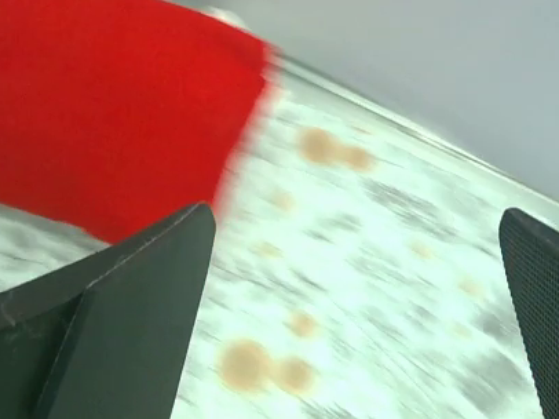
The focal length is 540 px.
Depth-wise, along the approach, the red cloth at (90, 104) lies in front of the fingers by 19 cm.
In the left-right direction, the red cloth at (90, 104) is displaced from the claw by 19 cm to the left.
